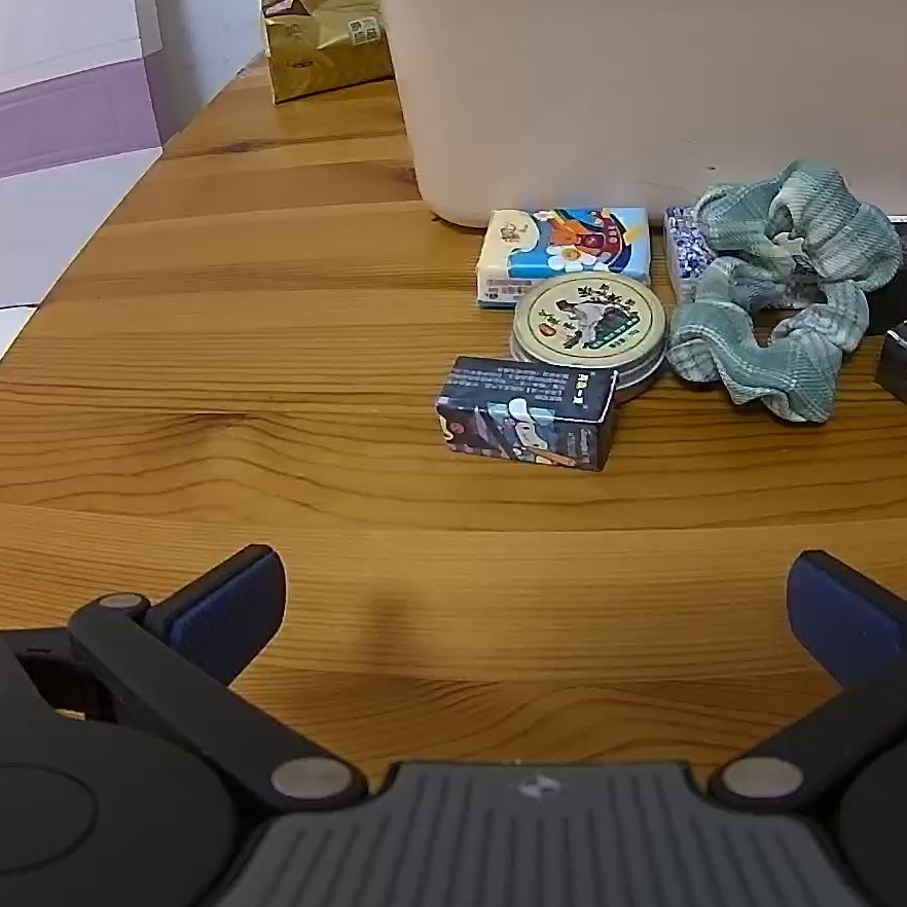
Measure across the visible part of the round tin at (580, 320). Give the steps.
Physical size ≈ 5.2 cm
Edge pixels: (520, 301), (663, 347)
Size in pixels = √((663 − 520)² + (347 − 301)²) = 150 px
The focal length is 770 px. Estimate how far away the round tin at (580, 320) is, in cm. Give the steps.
Distance from the camera = focal length × physical size ÷ size in pixels = 770 × 5.2 ÷ 150 = 26.7 cm
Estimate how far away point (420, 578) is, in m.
0.21
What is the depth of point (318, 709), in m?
0.18
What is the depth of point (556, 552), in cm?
21.4
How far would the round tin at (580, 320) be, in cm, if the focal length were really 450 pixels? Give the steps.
Distance from the camera = focal length × physical size ÷ size in pixels = 450 × 5.2 ÷ 150 = 15.6 cm
